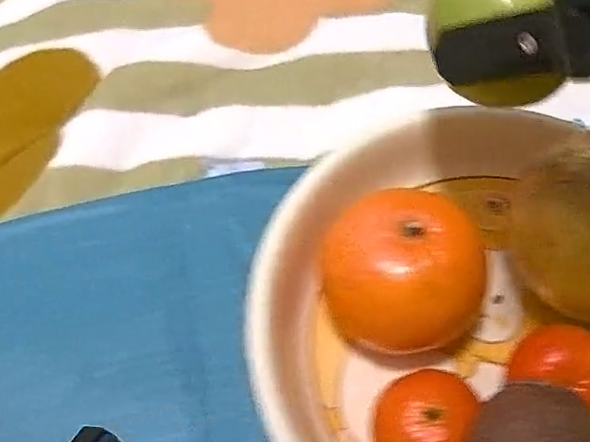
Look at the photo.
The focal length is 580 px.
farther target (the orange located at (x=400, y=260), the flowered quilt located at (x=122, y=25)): The flowered quilt.
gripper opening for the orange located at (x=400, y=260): 5.3 centimetres.
